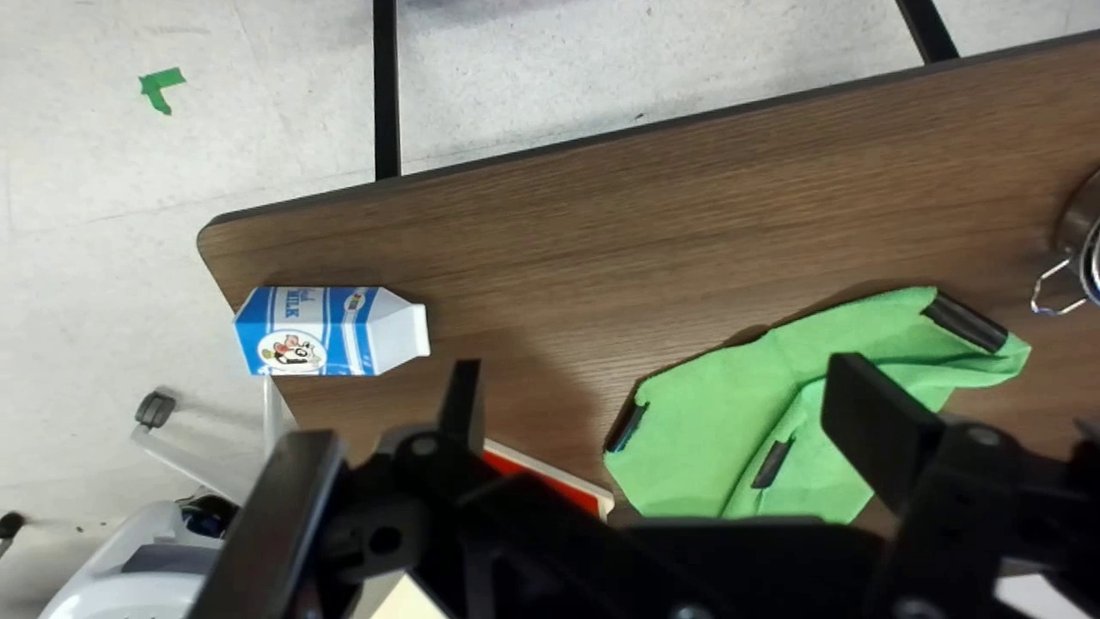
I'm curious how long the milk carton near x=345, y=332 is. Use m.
0.110 m.
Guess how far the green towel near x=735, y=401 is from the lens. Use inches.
17.3 in.
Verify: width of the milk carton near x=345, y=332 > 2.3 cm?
Yes.
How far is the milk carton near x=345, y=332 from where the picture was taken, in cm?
36.7 cm.
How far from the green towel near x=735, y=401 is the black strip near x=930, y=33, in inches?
22.1 in.
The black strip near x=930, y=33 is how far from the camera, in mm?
719 mm.
